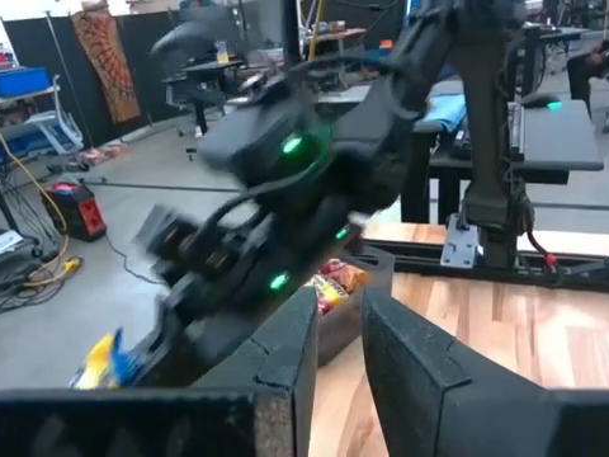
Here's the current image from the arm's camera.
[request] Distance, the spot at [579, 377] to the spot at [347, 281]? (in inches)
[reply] Close to 11.8 inches.
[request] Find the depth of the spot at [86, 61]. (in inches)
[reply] Approximately 198.6 inches.
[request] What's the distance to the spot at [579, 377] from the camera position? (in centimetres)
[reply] Close to 47.6 centimetres.
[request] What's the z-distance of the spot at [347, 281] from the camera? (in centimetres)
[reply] Close to 58.4 centimetres.
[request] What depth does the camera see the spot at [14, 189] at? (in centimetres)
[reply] 386.0 centimetres from the camera.
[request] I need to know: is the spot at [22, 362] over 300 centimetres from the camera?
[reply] no
